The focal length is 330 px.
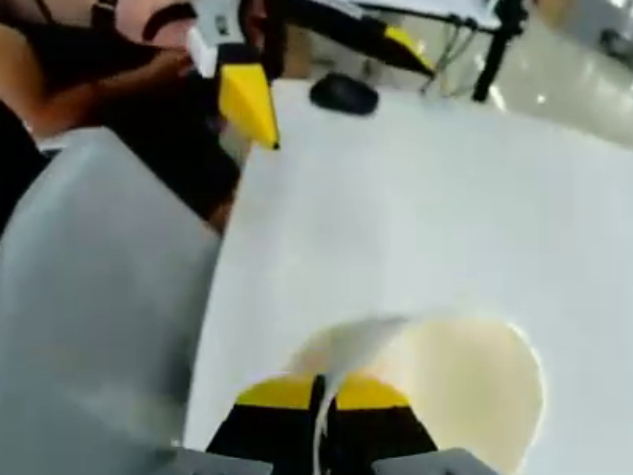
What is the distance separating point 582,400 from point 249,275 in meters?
0.371

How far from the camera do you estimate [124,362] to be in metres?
0.218

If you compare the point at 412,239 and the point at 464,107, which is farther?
the point at 464,107

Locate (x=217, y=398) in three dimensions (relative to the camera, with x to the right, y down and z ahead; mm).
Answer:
(-82, 133, 243)

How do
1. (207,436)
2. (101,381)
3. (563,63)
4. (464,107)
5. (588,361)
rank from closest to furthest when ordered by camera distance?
(101,381) → (207,436) → (588,361) → (464,107) → (563,63)

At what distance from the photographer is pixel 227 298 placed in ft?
0.951

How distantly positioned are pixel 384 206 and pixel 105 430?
1.125 ft

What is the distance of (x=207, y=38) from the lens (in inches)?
6.42

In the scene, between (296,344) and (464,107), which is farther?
(464,107)

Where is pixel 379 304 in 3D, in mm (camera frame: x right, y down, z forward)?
(57, 61, 292)

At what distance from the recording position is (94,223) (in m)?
0.198

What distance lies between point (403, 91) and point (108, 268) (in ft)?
1.521

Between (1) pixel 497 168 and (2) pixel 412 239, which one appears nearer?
(2) pixel 412 239

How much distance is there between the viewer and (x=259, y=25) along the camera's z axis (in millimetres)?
223

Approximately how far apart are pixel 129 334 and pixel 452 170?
1.275 ft

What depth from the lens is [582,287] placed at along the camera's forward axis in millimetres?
300

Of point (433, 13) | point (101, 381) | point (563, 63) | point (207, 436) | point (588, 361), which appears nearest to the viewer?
point (101, 381)

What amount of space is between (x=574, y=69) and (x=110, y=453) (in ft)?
13.430

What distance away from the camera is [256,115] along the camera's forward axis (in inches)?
6.16

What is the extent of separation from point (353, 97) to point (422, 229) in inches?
8.35

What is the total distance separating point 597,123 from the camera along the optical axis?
1.902m

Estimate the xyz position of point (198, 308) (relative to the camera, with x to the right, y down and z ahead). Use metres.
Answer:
(-0.111, 0.067, 0.295)

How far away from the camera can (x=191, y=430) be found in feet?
0.740
